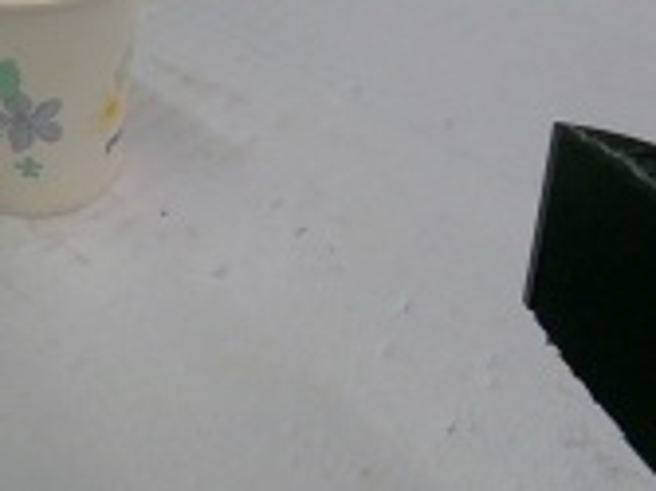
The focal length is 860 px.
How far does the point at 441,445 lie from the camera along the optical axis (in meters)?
0.226

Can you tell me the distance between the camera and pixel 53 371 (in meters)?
0.222

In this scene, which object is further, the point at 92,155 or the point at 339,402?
the point at 92,155

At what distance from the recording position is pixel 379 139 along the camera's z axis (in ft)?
1.054

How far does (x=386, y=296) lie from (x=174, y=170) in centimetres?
8.6

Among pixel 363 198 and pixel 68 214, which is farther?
pixel 363 198

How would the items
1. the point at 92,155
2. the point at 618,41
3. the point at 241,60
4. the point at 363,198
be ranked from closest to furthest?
the point at 92,155 < the point at 363,198 < the point at 241,60 < the point at 618,41

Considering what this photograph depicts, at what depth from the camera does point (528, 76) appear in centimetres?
36.7

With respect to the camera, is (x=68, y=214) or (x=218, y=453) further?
(x=68, y=214)

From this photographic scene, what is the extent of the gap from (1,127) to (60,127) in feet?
0.056

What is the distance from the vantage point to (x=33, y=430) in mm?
208

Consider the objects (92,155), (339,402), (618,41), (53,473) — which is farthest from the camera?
(618,41)

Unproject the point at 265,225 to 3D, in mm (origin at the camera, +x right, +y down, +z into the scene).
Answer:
(-21, -6, 278)

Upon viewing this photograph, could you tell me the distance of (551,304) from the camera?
0.124 m

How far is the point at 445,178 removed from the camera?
30.9 centimetres

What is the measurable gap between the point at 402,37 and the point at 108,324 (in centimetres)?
20.4

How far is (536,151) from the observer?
328 millimetres

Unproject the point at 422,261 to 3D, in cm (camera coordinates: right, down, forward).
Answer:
(2.8, 0.5, 27.6)

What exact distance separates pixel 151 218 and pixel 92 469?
9.4cm

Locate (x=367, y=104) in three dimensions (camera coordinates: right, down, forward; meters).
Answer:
(0.014, -0.055, 0.338)

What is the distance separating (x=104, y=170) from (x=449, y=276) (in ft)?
0.373

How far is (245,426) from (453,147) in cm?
14.7

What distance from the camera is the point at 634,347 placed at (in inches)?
4.04
